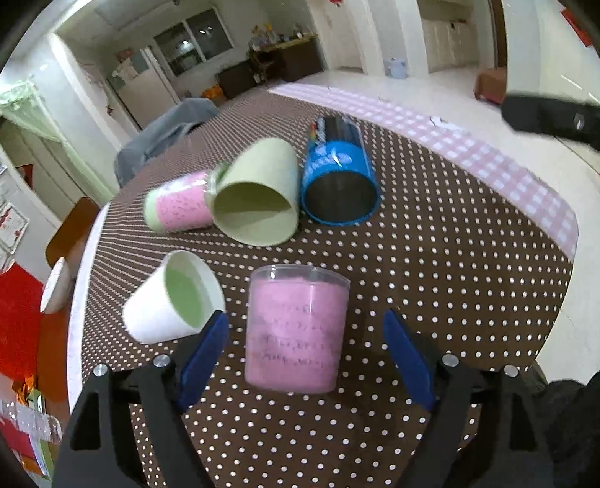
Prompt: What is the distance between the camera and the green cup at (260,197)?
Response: 21.0cm

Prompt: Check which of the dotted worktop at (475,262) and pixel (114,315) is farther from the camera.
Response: pixel (114,315)

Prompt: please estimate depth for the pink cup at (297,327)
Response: 10.3cm

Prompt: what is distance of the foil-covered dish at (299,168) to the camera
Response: no foil-covered dish visible

